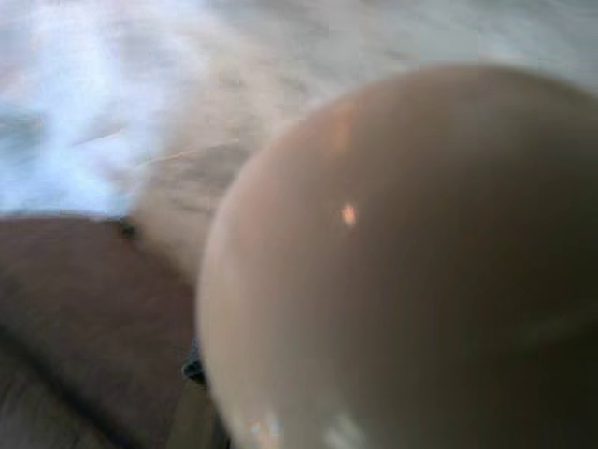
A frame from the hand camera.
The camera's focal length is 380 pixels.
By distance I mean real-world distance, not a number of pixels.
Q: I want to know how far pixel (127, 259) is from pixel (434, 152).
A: ~91.6 centimeters
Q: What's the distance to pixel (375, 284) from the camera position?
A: ~8.8 centimeters
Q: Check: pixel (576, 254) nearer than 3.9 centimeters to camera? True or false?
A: False
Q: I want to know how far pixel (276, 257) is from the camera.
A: ~10.5 centimeters
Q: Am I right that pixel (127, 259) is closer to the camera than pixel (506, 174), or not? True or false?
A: False
